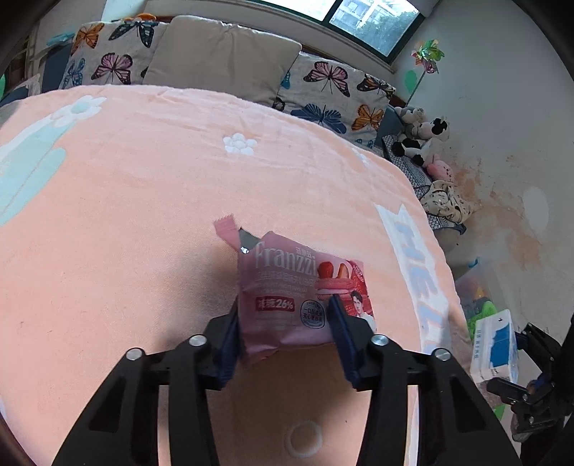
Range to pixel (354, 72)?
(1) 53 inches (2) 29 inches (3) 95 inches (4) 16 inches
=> 2
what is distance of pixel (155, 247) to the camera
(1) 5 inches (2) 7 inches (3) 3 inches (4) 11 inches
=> 1
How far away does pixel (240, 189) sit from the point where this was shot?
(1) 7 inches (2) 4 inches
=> 1
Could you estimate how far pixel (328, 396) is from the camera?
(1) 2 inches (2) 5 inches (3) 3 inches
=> 2
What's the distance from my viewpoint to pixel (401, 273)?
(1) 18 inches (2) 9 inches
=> 2
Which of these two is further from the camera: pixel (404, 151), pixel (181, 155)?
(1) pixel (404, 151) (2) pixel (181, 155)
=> 1
